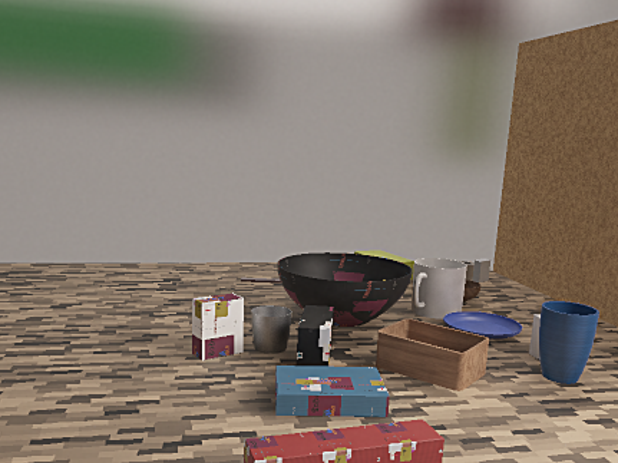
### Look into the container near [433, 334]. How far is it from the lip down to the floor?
Around 4.8 centimetres.

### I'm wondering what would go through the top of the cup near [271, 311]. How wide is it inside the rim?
Around 5.8 centimetres.

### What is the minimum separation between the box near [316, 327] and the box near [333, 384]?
Around 3.3 centimetres.

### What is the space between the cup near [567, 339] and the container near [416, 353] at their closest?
Around 7.1 centimetres.

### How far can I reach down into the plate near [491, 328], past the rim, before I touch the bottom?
Around 1.3 centimetres.

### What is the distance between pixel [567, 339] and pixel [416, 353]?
Around 20.1 centimetres.

